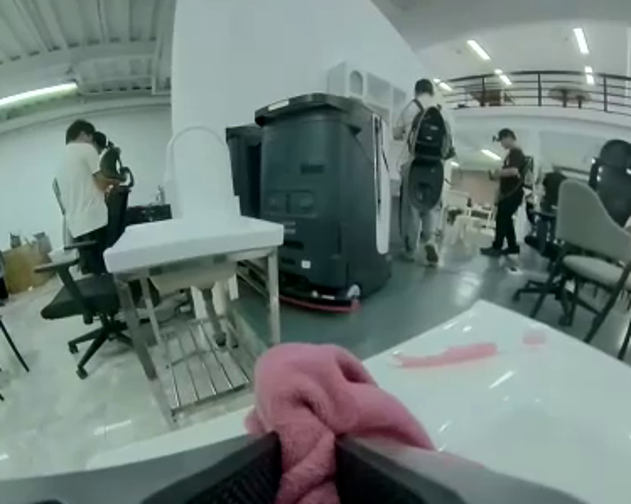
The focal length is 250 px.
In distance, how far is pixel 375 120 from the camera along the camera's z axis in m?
1.238

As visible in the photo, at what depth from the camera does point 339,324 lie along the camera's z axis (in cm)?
113.4

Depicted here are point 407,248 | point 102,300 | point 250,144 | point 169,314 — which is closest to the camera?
point 102,300

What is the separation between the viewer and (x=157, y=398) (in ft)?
2.022

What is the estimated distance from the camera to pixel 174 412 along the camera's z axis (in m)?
0.652

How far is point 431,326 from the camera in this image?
1.139m

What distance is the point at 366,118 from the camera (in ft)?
3.835

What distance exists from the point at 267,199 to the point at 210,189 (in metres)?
0.295

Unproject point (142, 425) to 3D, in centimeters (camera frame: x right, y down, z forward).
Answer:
(-77.3, 72.1, 80.8)

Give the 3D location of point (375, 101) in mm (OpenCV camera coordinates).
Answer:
(607, -1576, 2536)

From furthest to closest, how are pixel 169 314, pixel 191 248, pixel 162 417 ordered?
pixel 169 314
pixel 162 417
pixel 191 248

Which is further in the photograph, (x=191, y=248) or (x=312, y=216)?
(x=312, y=216)

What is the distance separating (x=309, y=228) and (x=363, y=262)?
33.7cm

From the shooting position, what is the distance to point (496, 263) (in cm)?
243.7

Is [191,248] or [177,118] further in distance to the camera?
[177,118]

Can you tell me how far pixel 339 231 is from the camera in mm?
1167

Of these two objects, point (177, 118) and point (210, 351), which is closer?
point (177, 118)

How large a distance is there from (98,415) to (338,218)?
148.2 cm

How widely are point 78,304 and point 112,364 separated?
1.466ft

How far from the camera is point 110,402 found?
90.6cm

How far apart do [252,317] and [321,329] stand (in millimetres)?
366

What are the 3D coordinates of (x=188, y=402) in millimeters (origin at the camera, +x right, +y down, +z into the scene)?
(-605, 676, 969)

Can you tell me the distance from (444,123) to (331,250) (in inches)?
61.94
